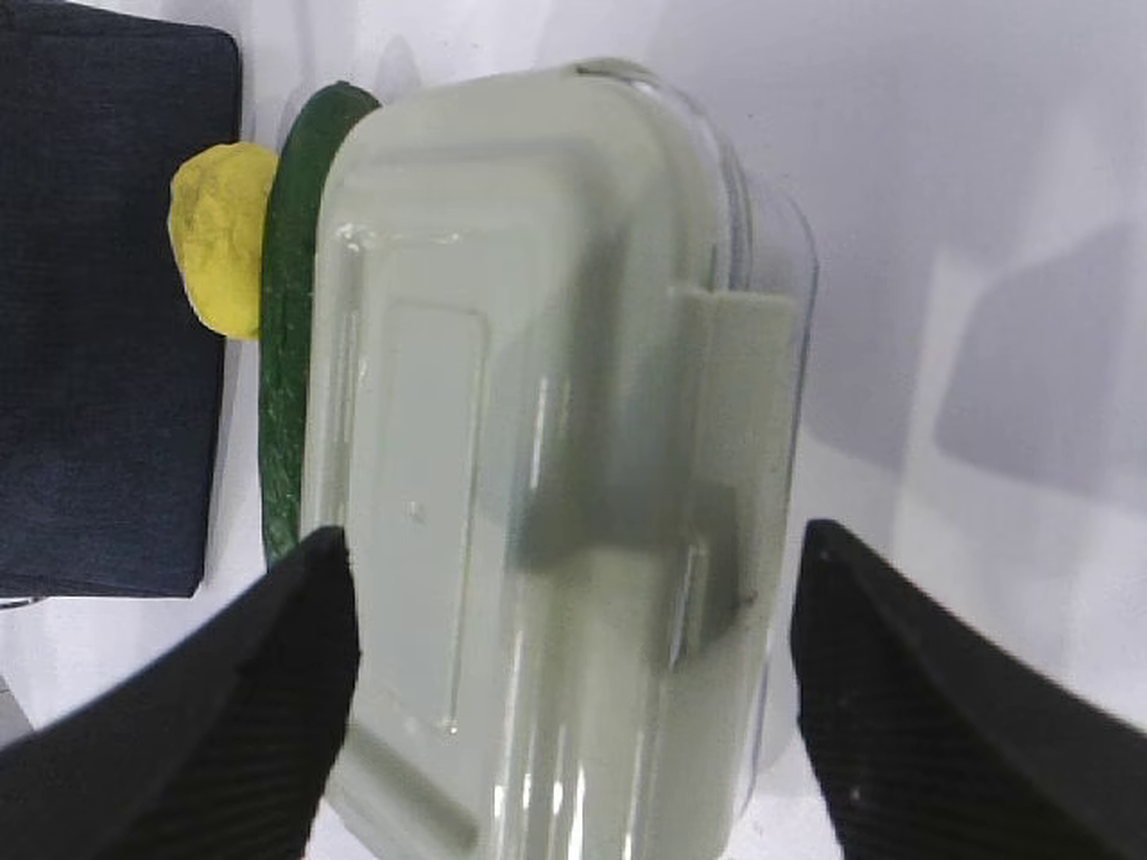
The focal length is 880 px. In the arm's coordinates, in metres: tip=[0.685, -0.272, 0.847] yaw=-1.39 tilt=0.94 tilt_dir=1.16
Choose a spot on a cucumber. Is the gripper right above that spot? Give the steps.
Cucumber: at (332, 111)
Spot straight below the gripper: (576, 580)
Offset right in the picture ≈ -0.127 m
Offset up in the picture ≈ 0.107 m
Picture right, in the arm's axes = (cos(yaw), sin(yaw)) = (cos(-1.39), sin(-1.39)) = (0.180, -0.984)
Picture up, in the arm's axes = (-sin(yaw), cos(yaw)) = (0.984, 0.180)
Move = offset right × picture right + offset up × picture up = -0.127 × (0.180, -0.984) + 0.107 × (0.984, 0.180) = (0.082, 0.144) m
Target = tip + move = (0.685, -0.272) + (0.082, 0.144) = (0.767, -0.128) m
Length of the move = √(0.082² + 0.144²) = 0.166 m
Lined up (within 0.02 m)? 0.166 ≥ 0.02, so no
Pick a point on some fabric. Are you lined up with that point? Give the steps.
Fabric: at (113, 99)
Spot straight below the gripper: (576, 580)
Offset right in the picture ≈ -0.239 m
Offset up in the picture ≈ 0.135 m
Picture right, in the arm's axes = (cos(yaw), sin(yaw)) = (cos(-1.39), sin(-1.39)) = (0.180, -0.984)
Picture up, in the arm's axes = (-sin(yaw), cos(yaw)) = (0.984, 0.180)
Move = offset right × picture right + offset up × picture up = -0.239 × (0.180, -0.984) + 0.135 × (0.984, 0.180) = (0.090, 0.259) m
Target = tip + move = (0.685, -0.272) + (0.090, 0.259) = (0.775, -0.013) m
Length of the move = √(0.090² + 0.259²) = 0.274 m
Lined up (within 0.02 m)? 0.274 ≥ 0.02, so no
